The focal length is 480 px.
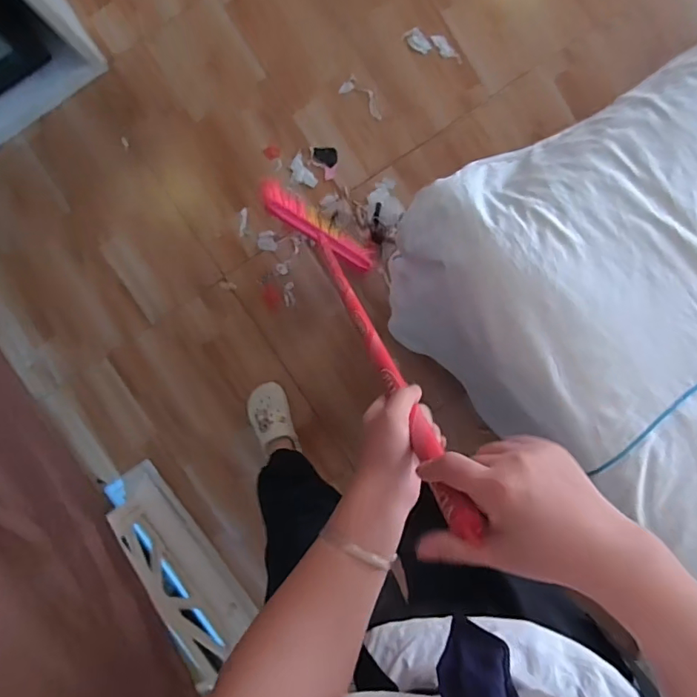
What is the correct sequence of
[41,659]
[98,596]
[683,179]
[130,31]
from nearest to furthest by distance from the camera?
[41,659]
[98,596]
[683,179]
[130,31]

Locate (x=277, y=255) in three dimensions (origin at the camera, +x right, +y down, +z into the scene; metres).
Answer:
(-0.181, -0.238, 1.235)

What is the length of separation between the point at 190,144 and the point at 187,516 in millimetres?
943

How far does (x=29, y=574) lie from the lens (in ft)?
1.361

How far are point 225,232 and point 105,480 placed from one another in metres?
0.720

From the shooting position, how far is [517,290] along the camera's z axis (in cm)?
71.8

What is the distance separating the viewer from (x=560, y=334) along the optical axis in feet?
2.360

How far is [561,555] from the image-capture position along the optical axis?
306mm

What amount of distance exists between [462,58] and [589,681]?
1287 millimetres

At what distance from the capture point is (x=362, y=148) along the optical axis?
121.8 centimetres

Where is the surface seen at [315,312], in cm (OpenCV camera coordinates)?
(-8.6, -9.3, 125.2)

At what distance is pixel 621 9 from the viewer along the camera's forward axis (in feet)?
3.871

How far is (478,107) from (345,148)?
35.5 cm

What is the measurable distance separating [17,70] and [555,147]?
47.10 inches

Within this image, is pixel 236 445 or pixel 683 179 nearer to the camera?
pixel 683 179

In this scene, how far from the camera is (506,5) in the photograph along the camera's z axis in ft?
3.944

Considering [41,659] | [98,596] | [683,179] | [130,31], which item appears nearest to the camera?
[41,659]

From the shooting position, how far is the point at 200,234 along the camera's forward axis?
4.077 feet

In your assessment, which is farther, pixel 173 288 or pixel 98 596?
pixel 173 288

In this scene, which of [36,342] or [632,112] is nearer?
[632,112]

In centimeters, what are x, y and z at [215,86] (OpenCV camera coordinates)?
(-32.4, -63.8, 117.6)

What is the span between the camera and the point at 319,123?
3.971 ft

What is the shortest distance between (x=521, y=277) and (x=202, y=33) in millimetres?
988
